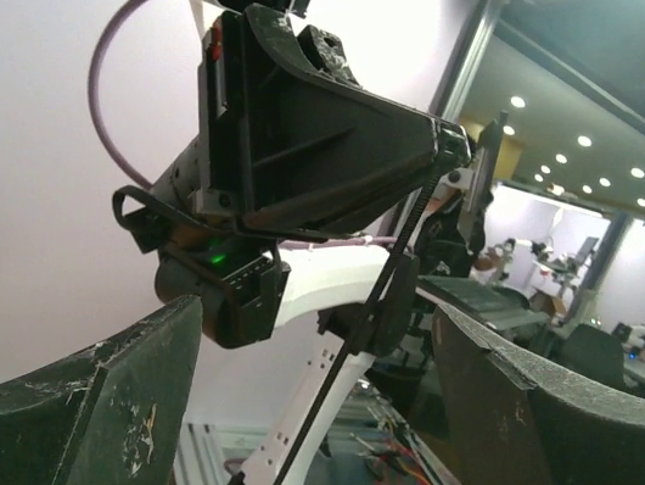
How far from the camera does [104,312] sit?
0.717 meters

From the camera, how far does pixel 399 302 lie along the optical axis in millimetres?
504

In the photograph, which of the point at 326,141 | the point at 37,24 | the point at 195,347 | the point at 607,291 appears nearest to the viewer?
the point at 195,347

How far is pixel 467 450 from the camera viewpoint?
0.109 meters

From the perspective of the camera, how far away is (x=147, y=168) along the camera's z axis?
688 millimetres

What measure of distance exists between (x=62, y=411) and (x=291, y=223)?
5.35 inches

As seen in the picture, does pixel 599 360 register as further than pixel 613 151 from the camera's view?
No

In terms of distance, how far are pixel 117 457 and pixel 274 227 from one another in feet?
0.401

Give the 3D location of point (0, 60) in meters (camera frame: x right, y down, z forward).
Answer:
(-0.394, -0.222, 0.572)

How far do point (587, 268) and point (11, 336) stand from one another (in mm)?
3593

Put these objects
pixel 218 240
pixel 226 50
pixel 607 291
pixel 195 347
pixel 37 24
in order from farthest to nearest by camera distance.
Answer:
1. pixel 607 291
2. pixel 37 24
3. pixel 218 240
4. pixel 226 50
5. pixel 195 347

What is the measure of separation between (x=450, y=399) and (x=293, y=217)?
0.319 ft

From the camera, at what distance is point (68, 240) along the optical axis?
2.189 ft

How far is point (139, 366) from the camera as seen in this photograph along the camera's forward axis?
9.7cm

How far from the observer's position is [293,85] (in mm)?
199

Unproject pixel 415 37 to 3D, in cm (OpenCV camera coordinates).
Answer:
(15.7, -34.6, 80.6)

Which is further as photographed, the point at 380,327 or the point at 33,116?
the point at 33,116

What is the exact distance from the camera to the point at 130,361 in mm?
93

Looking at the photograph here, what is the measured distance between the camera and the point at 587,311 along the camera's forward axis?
3.273 m

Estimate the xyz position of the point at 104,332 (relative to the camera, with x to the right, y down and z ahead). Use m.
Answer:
(-0.338, 0.138, 0.724)

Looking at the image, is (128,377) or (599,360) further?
(599,360)

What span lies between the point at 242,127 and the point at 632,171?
4113 millimetres

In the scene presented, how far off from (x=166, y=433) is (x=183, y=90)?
0.640 m
